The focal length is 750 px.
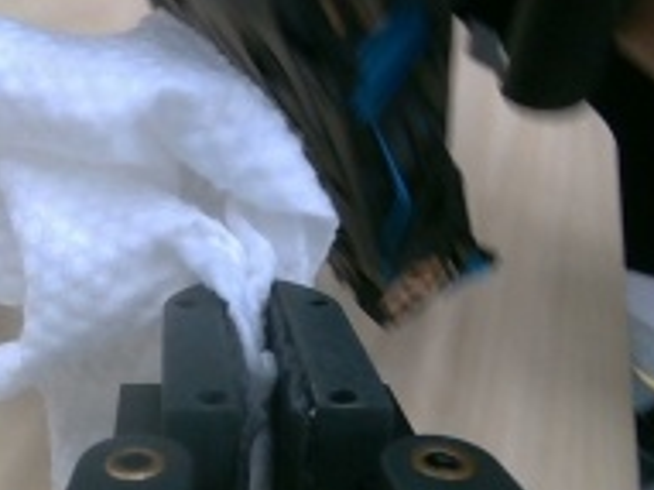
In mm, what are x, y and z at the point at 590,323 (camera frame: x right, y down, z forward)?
(98, 31, 309)

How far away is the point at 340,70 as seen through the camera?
4.05 inches

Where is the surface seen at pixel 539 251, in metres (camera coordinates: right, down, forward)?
(0.083, 0.003, 0.324)

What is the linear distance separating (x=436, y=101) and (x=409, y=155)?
0.011 m

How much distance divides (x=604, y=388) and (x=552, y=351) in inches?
0.88

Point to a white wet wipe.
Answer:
(83,179)

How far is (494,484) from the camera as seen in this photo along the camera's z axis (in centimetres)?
5.9

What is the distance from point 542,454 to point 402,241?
0.127 m

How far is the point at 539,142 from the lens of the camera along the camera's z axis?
15.64 inches

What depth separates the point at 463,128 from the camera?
14.34 inches

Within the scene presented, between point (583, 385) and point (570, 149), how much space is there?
16.6 cm

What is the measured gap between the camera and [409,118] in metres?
0.122

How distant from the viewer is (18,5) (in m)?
0.250

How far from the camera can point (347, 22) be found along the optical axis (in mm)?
102

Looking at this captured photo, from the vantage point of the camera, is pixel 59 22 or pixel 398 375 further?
pixel 59 22

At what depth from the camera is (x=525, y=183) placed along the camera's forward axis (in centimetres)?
36.0

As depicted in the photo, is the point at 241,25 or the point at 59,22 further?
the point at 59,22
